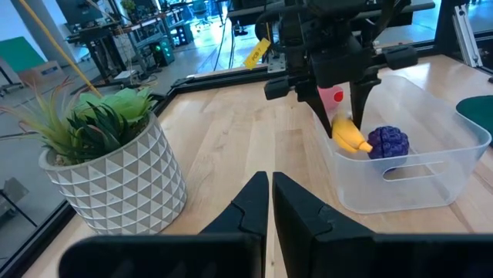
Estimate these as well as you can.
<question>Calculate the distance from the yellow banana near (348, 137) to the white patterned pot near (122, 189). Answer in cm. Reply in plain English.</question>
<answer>The estimated distance from the white patterned pot near (122, 189) to the yellow banana near (348, 137) is 27.9 cm.</answer>
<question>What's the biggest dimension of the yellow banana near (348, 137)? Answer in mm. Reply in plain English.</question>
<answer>Taking its longest dimension, the yellow banana near (348, 137) measures about 55 mm.</answer>
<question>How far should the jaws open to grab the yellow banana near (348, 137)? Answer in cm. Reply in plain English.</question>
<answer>A grasp on the yellow banana near (348, 137) requires a jaw opening of about 3.1 cm.</answer>
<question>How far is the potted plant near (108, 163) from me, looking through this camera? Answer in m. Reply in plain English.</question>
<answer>From the viewpoint of this photo, the potted plant near (108, 163) is 0.253 m away.</answer>
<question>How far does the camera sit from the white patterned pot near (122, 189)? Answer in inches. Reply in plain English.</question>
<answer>Seen from the camera, the white patterned pot near (122, 189) lies at a depth of 10.7 in.</answer>
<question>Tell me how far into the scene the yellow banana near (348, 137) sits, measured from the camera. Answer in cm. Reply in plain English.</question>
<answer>The camera is separated from the yellow banana near (348, 137) by 32.3 cm.</answer>
